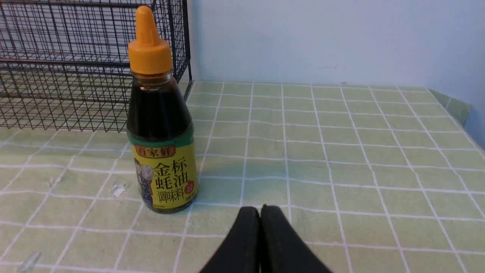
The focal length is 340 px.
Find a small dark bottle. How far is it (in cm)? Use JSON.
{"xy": [159, 126], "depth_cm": 26.9}
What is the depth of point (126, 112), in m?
0.455
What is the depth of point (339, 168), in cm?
38.4
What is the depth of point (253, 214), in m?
0.106
